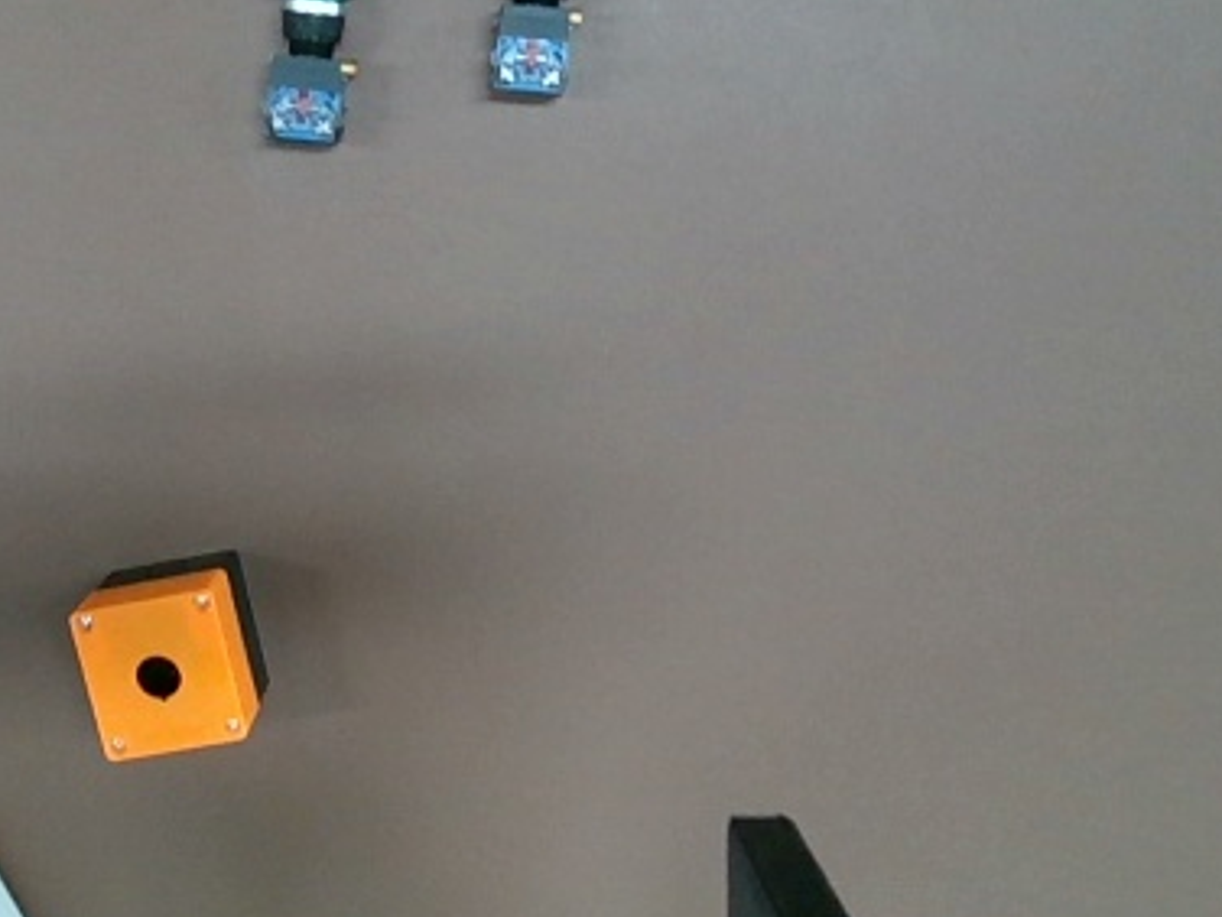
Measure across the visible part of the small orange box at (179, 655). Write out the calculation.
Real size: about 8.4 cm
Opposite edges: (86, 678), (257, 637)
Size in pixels = sqrt((257 - 86)^2 + (678 - 637)^2) = 176 px
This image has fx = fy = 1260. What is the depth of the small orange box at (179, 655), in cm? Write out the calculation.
Distance = focal length * real size / size in pixels = 1260 * 8.4 / 176 = 60.1 cm
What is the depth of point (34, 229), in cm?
62.9
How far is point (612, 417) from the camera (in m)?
0.634
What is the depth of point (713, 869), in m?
0.678
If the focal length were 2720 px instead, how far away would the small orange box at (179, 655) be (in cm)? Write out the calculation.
Distance = focal length * real size / size in pixels = 2720 * 8.4 / 176 = 129.8 cm
